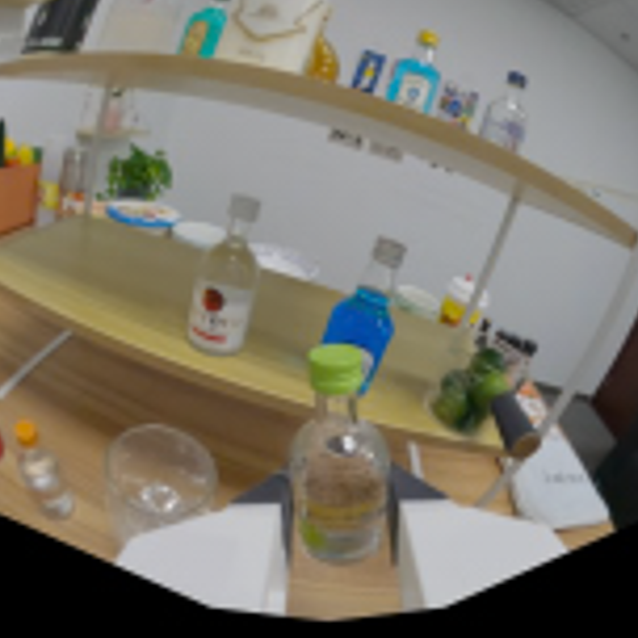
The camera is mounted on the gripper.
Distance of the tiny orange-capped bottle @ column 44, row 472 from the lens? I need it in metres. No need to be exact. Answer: 0.2 m
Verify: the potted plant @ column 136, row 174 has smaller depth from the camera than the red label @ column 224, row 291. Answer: no
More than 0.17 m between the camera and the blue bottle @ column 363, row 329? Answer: yes
